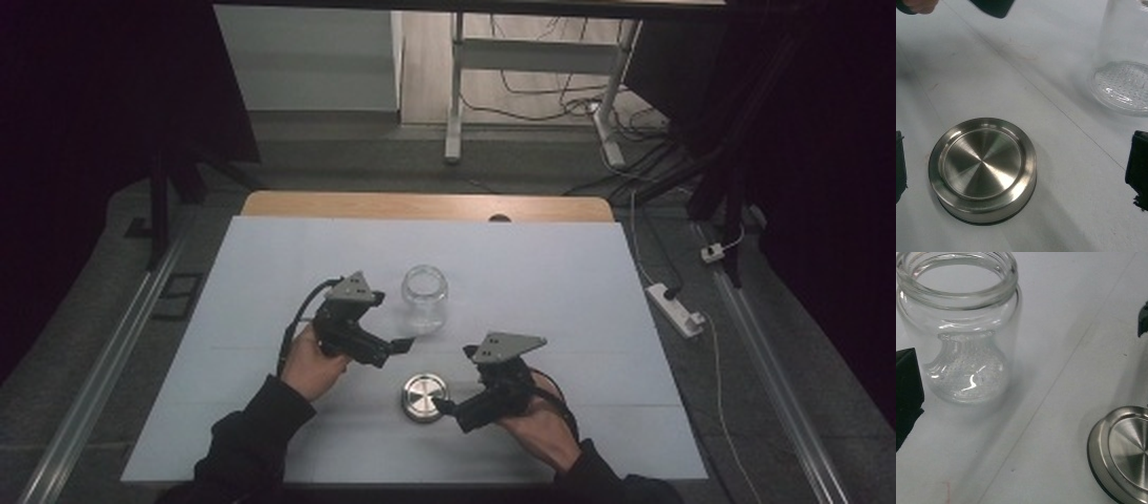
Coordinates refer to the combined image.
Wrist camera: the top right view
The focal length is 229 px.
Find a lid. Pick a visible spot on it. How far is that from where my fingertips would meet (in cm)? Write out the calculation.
Where the fingertips would meet: pixel (1012, 143), depth ≈ 11.2 cm
Lid: pixel (983, 168), depth ≈ 14.6 cm
Forward = object depth - fingertip depth = 14.6 - 11.2 = 3.4 cm
Right of the fingertips ≈ -1.6 cm
Down from the fingertips ≈ 1.9 cm
Total distance = √(forward² + right² + down²) = √(3.4² + (-1.6)² + 1.9²) = 4.2 cm
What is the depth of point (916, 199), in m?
0.16
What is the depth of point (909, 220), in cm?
14.9
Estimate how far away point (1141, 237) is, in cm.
12.8
